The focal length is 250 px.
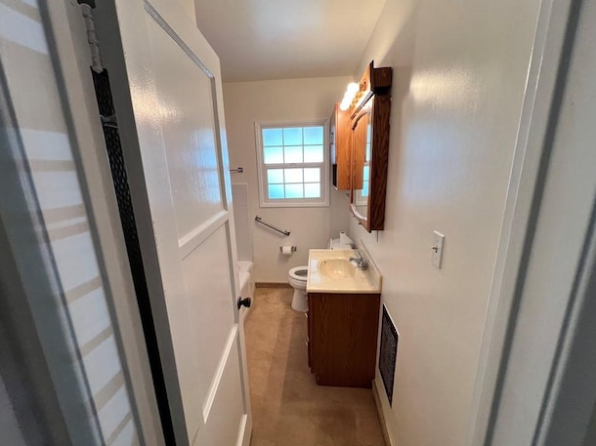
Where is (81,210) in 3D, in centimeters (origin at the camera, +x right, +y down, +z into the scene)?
(-34, -2, 39)

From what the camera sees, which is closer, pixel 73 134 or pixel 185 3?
pixel 73 134

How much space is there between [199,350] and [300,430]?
3.95 feet

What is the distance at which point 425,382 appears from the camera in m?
0.97

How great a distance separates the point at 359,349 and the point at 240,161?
93.0 inches

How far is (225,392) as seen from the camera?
1011 millimetres

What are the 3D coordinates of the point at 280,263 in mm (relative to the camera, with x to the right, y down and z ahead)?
(-225, 531, 3272)

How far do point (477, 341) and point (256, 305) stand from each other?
2.53 m

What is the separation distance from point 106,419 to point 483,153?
39.1 inches

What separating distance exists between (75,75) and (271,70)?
2509 millimetres

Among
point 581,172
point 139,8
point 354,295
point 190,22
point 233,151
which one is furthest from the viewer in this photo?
point 233,151

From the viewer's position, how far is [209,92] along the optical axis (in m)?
0.93

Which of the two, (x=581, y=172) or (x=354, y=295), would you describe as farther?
(x=354, y=295)

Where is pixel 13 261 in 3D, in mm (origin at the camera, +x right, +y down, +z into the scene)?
(-375, 51, 322)

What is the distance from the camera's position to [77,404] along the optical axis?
389 millimetres

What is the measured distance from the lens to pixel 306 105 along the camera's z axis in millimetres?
2821

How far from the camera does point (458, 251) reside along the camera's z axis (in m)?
0.76

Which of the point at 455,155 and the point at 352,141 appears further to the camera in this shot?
the point at 352,141

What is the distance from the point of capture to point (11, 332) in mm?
341

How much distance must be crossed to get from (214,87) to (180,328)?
2.83 ft

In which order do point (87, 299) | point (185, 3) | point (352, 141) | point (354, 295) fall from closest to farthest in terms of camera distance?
1. point (87, 299)
2. point (185, 3)
3. point (354, 295)
4. point (352, 141)

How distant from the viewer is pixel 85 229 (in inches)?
15.6

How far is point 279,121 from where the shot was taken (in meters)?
2.89
